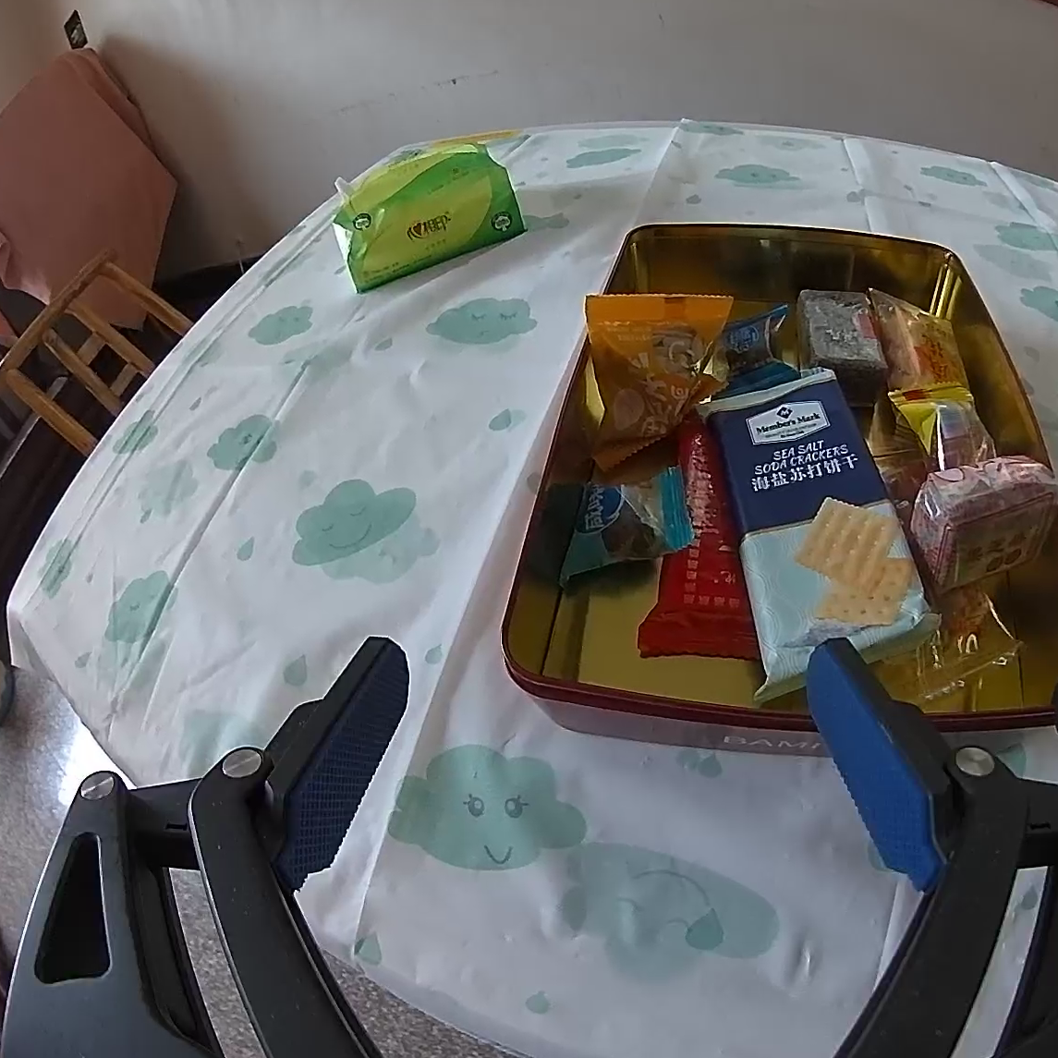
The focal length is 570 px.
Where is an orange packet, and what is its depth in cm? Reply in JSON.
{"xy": [654, 347], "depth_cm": 22.3}
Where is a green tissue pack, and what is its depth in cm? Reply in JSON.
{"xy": [428, 206], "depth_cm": 35.4}
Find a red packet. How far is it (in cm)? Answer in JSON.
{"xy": [700, 614], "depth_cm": 18.5}
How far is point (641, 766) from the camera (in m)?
0.171
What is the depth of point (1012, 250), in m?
0.321
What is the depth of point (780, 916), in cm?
13.3
